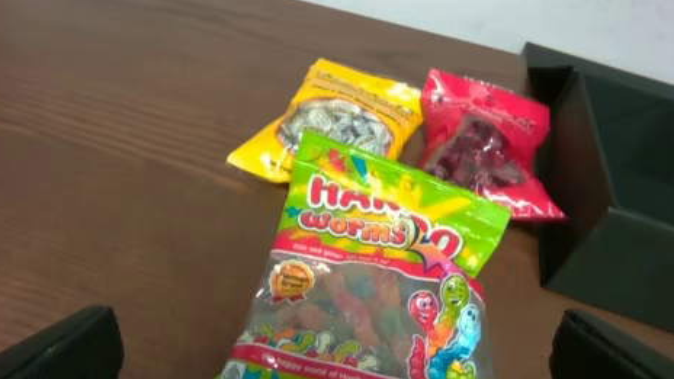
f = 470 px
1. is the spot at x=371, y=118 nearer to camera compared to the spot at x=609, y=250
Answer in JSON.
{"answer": false}
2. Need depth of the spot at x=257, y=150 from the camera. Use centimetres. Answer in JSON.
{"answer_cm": 32.6}
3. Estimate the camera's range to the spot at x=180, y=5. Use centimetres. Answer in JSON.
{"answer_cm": 52.3}
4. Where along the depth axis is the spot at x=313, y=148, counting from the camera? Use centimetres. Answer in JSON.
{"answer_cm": 31.0}
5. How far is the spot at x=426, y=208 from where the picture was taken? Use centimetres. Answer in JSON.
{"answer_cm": 30.3}
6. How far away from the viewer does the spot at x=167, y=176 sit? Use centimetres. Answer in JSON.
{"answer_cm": 32.7}
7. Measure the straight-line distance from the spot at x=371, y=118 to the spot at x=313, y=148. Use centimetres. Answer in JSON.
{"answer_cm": 7.6}
